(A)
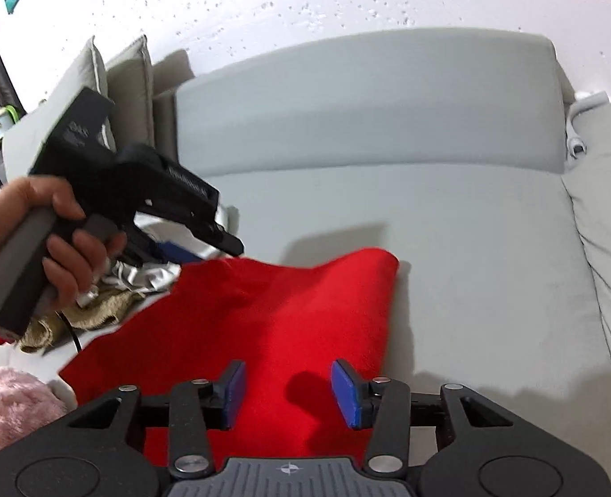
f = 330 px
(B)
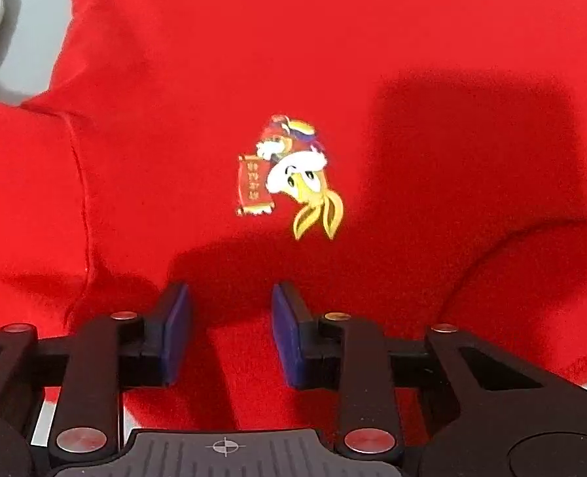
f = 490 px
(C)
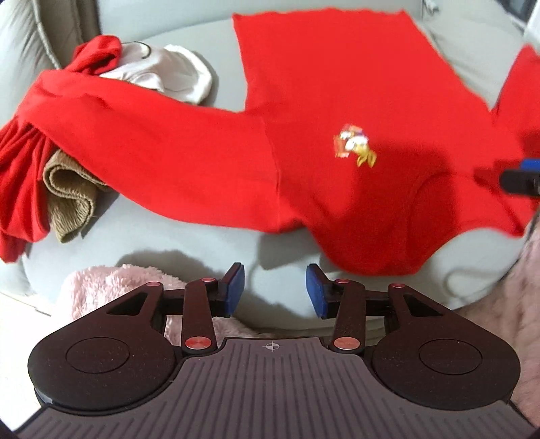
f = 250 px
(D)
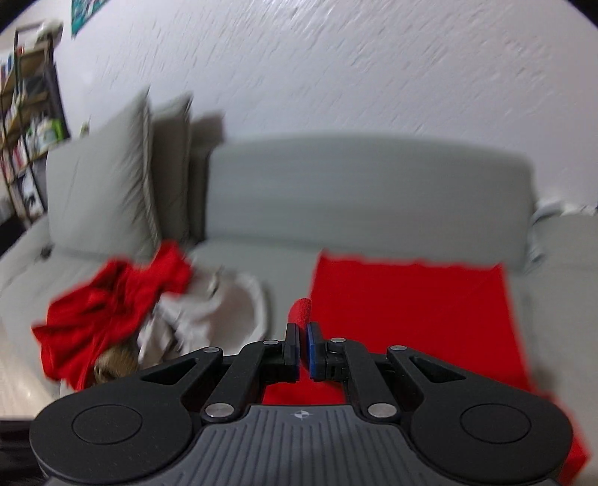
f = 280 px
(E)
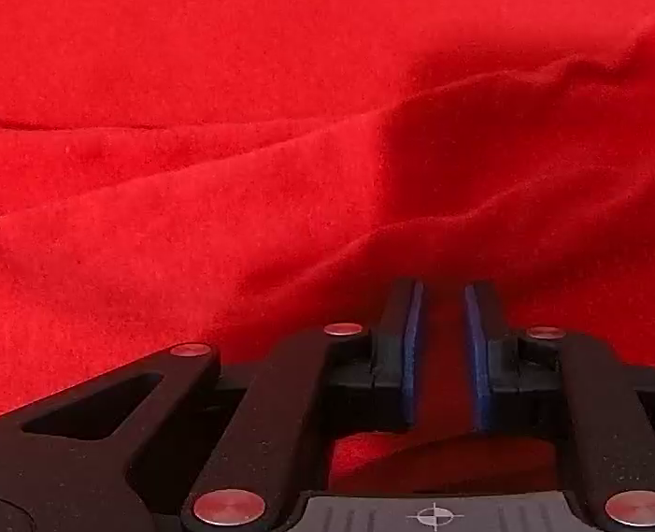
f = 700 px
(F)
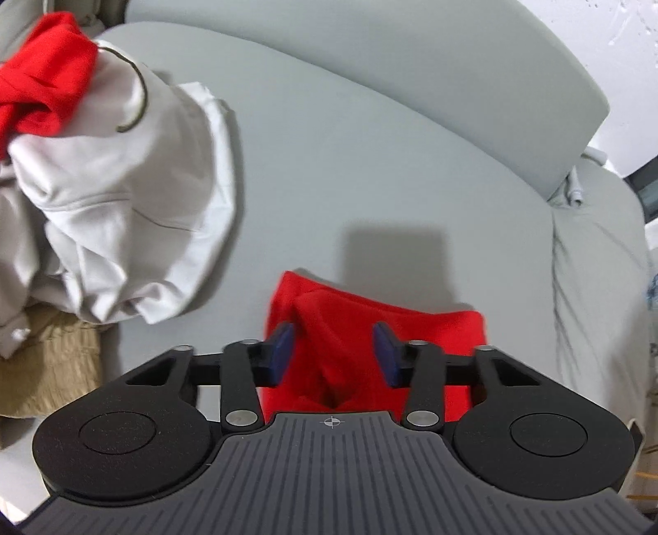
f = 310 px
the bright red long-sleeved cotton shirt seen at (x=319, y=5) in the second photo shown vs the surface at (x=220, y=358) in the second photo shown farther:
The bright red long-sleeved cotton shirt seen at (x=319, y=5) in the second photo shown.
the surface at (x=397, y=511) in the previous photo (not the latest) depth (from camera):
66 millimetres.
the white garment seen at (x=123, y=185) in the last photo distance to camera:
132 millimetres.
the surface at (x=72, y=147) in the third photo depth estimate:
183 millimetres.
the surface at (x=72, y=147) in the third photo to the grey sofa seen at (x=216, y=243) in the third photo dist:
179 millimetres.
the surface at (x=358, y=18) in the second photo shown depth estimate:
239 millimetres.
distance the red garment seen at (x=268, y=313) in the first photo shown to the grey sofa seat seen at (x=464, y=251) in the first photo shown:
214 millimetres.
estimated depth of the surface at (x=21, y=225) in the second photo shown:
162 millimetres.
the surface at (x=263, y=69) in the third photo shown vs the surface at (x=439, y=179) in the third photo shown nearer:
The surface at (x=439, y=179) in the third photo shown.
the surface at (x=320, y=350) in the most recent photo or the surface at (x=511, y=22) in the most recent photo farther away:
The surface at (x=511, y=22) in the most recent photo.
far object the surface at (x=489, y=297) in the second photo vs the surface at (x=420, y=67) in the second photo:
The surface at (x=420, y=67) in the second photo.
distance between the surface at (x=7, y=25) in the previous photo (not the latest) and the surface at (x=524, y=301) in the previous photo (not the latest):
184 millimetres.
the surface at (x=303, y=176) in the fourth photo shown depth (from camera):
658 millimetres.
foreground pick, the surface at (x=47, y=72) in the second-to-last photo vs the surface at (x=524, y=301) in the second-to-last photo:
The surface at (x=524, y=301) in the second-to-last photo.
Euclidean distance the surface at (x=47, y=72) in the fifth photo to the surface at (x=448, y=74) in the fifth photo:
128 millimetres.
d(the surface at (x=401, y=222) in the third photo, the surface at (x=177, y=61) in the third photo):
375 millimetres.
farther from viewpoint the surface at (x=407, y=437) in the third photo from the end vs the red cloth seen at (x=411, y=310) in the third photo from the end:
The red cloth seen at (x=411, y=310) in the third photo from the end.
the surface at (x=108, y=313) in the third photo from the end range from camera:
322 millimetres.
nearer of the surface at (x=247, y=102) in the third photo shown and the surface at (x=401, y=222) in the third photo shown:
The surface at (x=401, y=222) in the third photo shown.
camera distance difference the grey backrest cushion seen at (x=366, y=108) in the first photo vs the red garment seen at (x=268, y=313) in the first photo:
310 millimetres.
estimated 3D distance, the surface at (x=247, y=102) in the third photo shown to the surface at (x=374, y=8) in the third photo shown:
472 millimetres.
